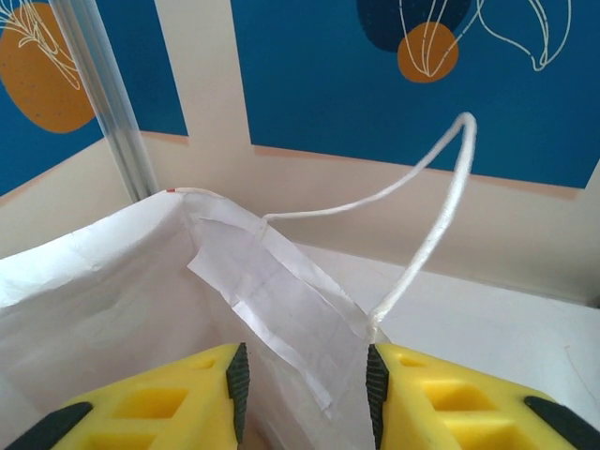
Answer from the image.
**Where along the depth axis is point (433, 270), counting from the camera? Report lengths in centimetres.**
55 cm

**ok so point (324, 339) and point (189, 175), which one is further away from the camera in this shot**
point (189, 175)

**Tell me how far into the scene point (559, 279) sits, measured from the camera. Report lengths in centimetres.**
49 cm

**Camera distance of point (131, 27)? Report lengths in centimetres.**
50 cm

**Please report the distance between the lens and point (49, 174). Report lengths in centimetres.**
52 cm

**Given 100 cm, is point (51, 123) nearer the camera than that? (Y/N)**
Y

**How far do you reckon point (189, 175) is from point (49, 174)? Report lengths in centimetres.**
20 cm

